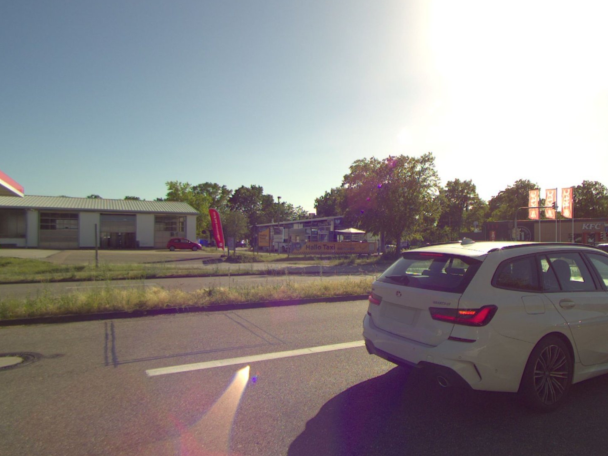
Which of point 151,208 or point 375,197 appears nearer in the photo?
point 375,197

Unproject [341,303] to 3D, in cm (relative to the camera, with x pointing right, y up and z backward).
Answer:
(85, -159, -897)

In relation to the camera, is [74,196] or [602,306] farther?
[74,196]

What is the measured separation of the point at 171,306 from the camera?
817 centimetres

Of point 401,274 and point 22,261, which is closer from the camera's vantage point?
point 401,274

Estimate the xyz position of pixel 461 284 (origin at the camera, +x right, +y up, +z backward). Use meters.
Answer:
(1.34, -0.46, -3.37)

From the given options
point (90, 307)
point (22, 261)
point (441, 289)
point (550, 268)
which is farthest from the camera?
point (22, 261)

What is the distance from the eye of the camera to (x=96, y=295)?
8146 millimetres

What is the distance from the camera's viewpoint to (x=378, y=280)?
4085 mm

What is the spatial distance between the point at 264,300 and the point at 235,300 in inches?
25.3

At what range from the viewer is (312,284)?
397 inches

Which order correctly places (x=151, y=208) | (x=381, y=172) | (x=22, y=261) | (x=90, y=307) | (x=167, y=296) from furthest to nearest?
(x=151, y=208)
(x=381, y=172)
(x=22, y=261)
(x=167, y=296)
(x=90, y=307)

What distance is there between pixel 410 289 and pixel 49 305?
6.72 meters

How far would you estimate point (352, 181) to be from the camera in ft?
113

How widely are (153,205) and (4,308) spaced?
50.9 m

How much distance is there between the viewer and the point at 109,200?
187 ft

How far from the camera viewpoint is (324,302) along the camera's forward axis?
912 centimetres

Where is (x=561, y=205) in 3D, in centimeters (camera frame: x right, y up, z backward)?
(3527, 300, -5318)

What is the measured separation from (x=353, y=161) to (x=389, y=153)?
293 cm

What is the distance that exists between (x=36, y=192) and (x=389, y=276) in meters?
65.1

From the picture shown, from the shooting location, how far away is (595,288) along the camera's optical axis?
3.89m

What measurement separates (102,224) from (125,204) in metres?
3.93

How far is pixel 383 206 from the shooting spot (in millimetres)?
29772
